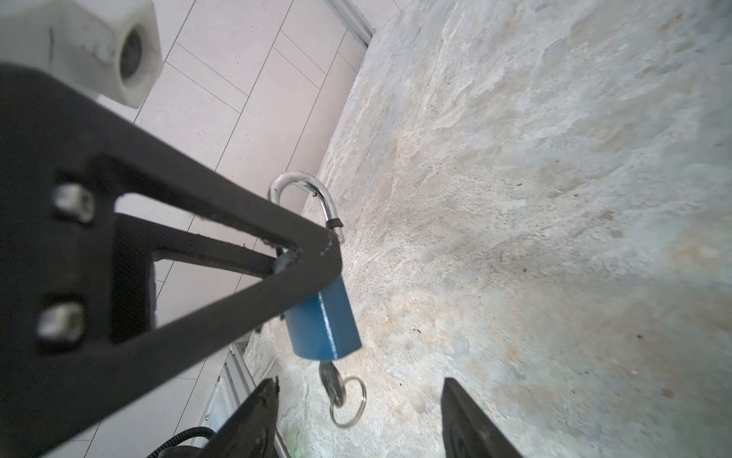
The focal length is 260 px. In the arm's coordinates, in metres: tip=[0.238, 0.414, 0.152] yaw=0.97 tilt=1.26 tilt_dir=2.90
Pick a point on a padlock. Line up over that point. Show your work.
Padlock: pixel (322, 323)
Going straight down, the gripper lands at: (504, 416)
Gap right in the image: about 0.012 m (as if seen from straight overhead; perspective puts the point's pixel left of the landing spot)
Gap up in the image: about 0.017 m
Image right, in the arm's axes = (cos(yaw), sin(yaw)) = (cos(0.97), sin(0.97)) = (0.565, 0.825)
Image up, in the arm's axes = (-sin(yaw), cos(yaw)) = (-0.825, 0.565)
Move = gap right * image right + gap up * image up = 0.012 * (0.565, 0.825) + 0.017 * (-0.825, 0.565) = (-0.007, 0.020) m
Goal = tip + move = (0.238, 0.414) + (-0.007, 0.020) = (0.231, 0.434) m
Distance to move = sqrt((-0.007)^2 + 0.020^2) = 0.021 m
Lined up before moving (within 0.02 m)? 0.021 >= 0.02, so no
